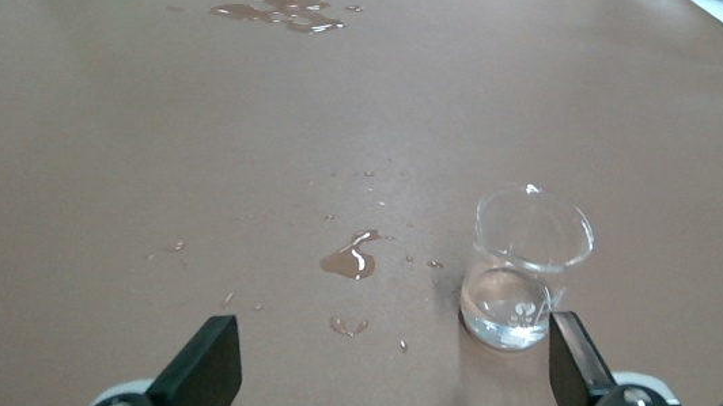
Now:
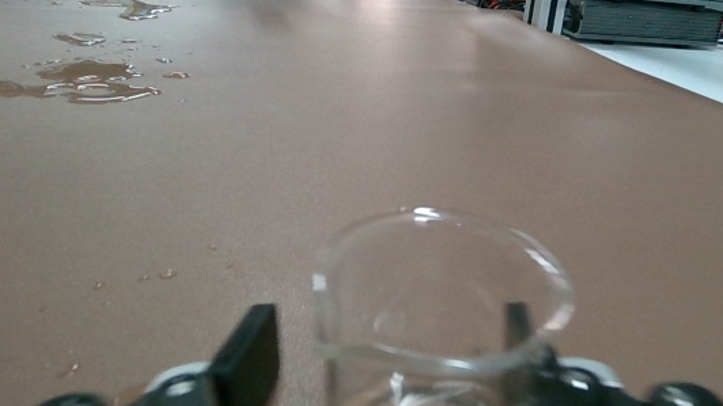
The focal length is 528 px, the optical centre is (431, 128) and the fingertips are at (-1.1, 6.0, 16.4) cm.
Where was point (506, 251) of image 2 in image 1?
[570, 218]
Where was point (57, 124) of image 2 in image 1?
[285, 49]
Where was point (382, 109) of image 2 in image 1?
[508, 59]
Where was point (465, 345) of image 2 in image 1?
[537, 258]
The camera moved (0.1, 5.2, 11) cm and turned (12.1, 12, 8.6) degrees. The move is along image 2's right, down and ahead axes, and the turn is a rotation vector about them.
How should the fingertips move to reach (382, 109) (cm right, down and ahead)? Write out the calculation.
In image 1: (508, 59)
Lens distortion: small
With the camera's turn undone = (508, 59) rotated by (-12.1, -12, -8.6) degrees = (394, 169)
Parallax in y = 169 - 109 = 60 px
Pixels from centre = 169 - 128 = 41 px
Depth = (focal length * move down - pixels from centre * move ahead) / parallax = (528 * 5.2 - 41 * 11) / 60 = (2745.6 - 451) / 60 = 2294.6 / 60 = 38.2 cm
Right of the camera = (x - centre x) * depth / focal length = (382 - 431) * 38.2 / 528 = -3.5 cm
Down from the camera = (y - centre y) * depth / focal length = (109 - 128) * 38.2 / 528 = -1.4 cm
Offset = (right, down, depth) - fingertips = (-3.5, -1.4, 38.2) - (-1.1, 6.0, 16.4) = (-2.4, -7.4, 21.8) cm
If I closed now, would that point be between the fingertips? no
